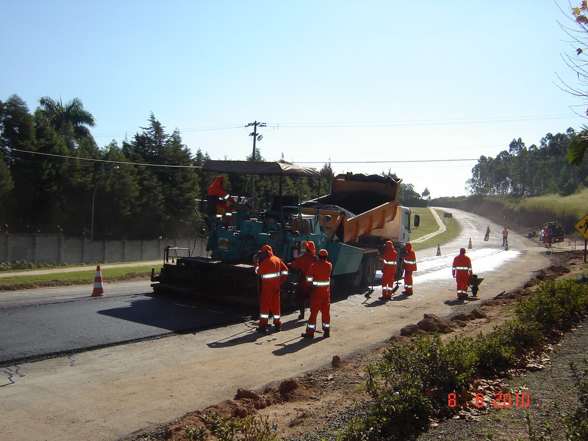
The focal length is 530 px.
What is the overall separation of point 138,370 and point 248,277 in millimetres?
4398

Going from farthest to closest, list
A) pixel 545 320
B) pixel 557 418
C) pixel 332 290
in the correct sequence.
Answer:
pixel 332 290
pixel 545 320
pixel 557 418

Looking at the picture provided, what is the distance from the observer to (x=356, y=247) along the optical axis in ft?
51.5

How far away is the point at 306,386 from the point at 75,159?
88.6 ft

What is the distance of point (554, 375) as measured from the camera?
6.21 meters

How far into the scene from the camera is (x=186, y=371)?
7.16 meters

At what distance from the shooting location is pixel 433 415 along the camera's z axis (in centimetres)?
507

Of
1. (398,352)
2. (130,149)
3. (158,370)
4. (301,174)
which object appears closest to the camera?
(398,352)

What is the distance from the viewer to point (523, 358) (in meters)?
6.93

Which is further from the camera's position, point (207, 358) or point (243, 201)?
point (243, 201)

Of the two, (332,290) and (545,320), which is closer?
(545,320)

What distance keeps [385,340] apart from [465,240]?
41.6m

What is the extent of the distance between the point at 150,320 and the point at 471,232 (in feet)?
180

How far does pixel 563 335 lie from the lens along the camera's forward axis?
27.5 ft

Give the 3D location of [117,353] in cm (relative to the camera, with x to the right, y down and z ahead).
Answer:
(-262, 197, 787)

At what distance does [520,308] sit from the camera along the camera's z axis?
30.0 feet

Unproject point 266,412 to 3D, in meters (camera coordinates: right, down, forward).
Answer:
(-0.30, 2.08, 5.75)

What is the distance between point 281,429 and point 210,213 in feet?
26.5

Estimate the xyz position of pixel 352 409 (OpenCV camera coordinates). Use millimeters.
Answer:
(599, 1940, 5449)

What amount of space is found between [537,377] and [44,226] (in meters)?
27.9

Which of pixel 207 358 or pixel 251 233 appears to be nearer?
pixel 207 358

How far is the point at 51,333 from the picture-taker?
8641mm

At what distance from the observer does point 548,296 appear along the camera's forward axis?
991 cm
